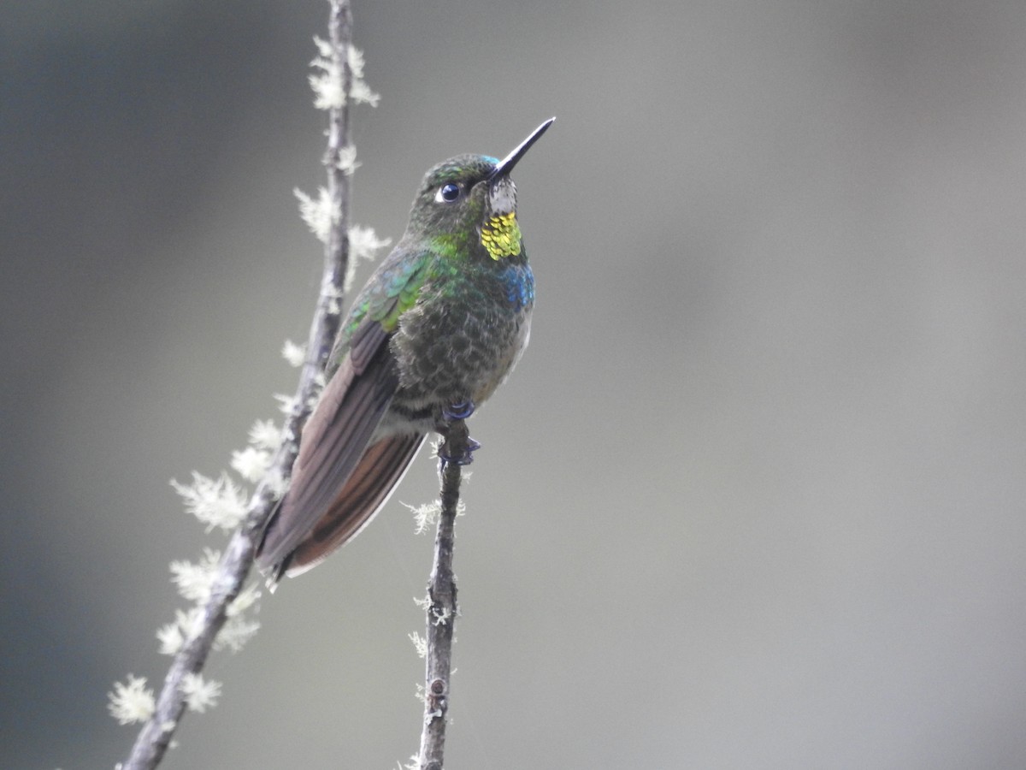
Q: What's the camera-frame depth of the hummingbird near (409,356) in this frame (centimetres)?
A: About 32.3 centimetres.
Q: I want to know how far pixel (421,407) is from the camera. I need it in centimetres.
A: About 32.9 centimetres.
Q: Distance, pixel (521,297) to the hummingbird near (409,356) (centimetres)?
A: About 3.7 centimetres.
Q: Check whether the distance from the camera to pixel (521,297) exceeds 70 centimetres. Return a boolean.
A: False
